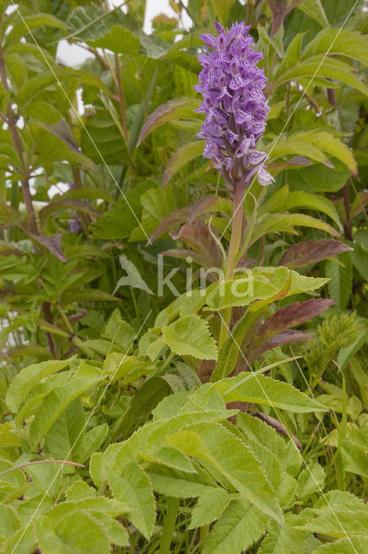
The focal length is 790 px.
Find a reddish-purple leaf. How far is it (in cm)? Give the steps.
Location: (284, 324)
Edge pixels: (248, 354), (329, 299)
Size in the image = √((329 − 248)² + (354 − 299)²) = 98 px
Real size ≈ 6.6 cm
Depth = focal length × real size ÷ size in the image = 790 × 6.6 ÷ 98 = 53.2 cm
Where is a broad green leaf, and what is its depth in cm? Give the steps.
Location: (229, 463)
Edge pixels: (187, 429), (282, 516)
Size in the image = √((282 − 187)² + (516 − 429)²) = 129 px
Real size ≈ 6.5 cm
Depth = focal length × real size ÷ size in the image = 790 × 6.5 ÷ 129 = 39.8 cm
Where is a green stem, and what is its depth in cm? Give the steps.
Location: (232, 251)
Edge pixels: (220, 346), (241, 180)
Size in the image = √((241 − 220)² + (346 − 180)²) = 167 px
Real size ≈ 11.2 cm
Depth = focal length × real size ÷ size in the image = 790 × 11.2 ÷ 167 = 53.0 cm
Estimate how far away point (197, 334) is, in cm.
49.8
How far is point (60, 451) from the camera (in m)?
0.478
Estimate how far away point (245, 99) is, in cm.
52.0
